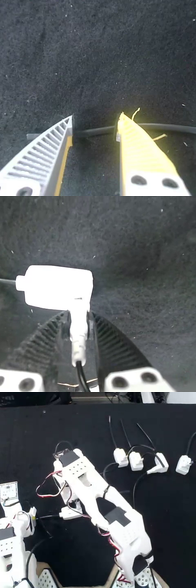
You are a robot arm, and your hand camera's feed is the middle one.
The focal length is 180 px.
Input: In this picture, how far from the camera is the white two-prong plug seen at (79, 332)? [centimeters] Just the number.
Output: 12.0
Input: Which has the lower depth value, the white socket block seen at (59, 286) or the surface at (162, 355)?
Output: white socket block seen at (59, 286)
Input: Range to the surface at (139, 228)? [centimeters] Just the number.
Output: 12.2
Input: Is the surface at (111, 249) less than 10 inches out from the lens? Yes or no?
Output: yes
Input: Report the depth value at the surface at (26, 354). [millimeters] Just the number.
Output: 87
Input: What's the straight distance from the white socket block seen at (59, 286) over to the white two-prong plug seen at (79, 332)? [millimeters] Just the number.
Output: 39
